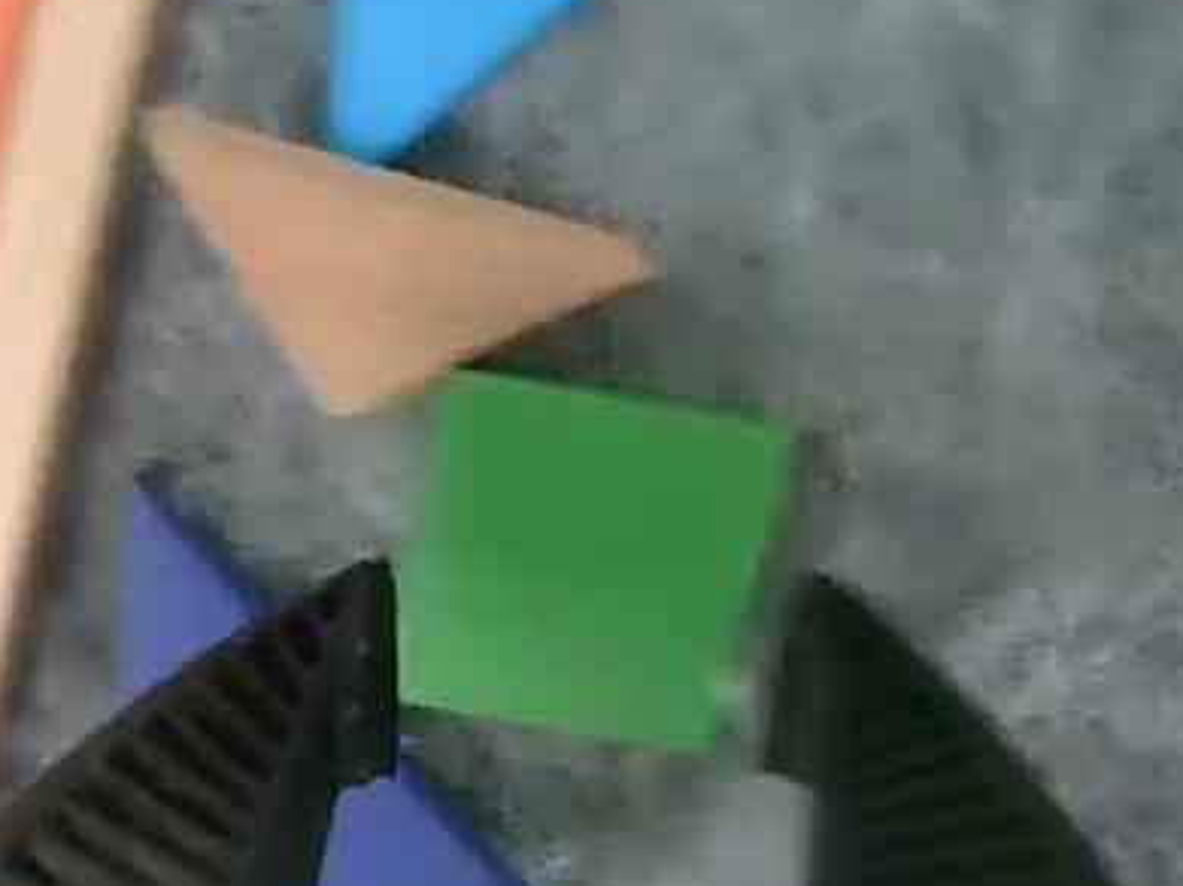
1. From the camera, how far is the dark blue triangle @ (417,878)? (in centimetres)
14.7 centimetres
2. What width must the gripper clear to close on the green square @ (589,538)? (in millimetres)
35 millimetres
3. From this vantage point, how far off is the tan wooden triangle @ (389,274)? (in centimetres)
13.0 centimetres
